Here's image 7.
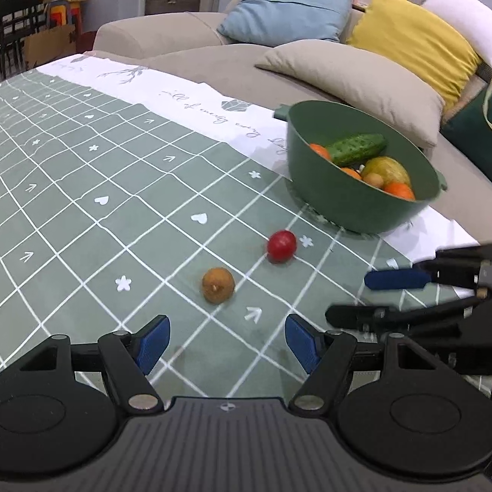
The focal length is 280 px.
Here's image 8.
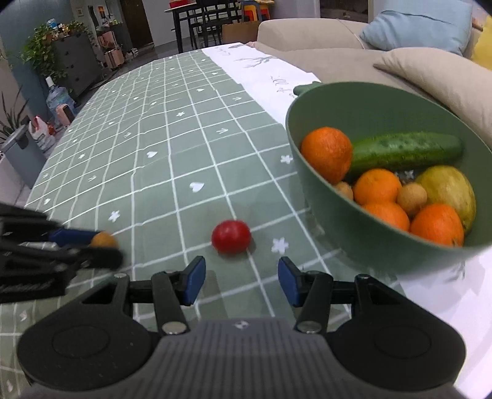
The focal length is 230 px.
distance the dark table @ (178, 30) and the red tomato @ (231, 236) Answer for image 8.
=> Around 127.9 inches
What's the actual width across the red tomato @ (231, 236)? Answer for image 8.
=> Around 1.2 inches
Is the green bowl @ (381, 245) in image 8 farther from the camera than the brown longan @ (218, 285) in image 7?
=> Nope
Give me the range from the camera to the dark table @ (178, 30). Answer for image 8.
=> Around 89.7 inches
